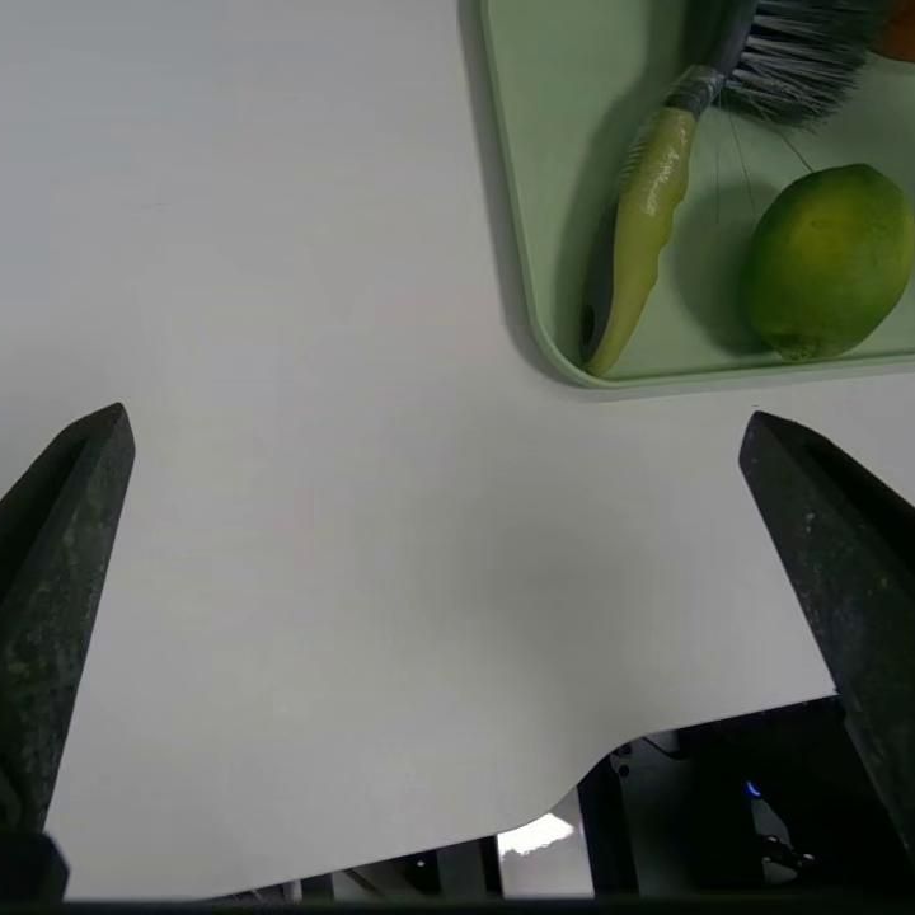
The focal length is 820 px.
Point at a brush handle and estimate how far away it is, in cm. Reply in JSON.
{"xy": [660, 154], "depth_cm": 33.5}
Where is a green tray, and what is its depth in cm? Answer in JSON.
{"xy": [586, 59], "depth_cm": 37.0}
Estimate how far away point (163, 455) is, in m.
0.31
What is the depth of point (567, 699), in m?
0.33
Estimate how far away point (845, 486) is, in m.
0.11
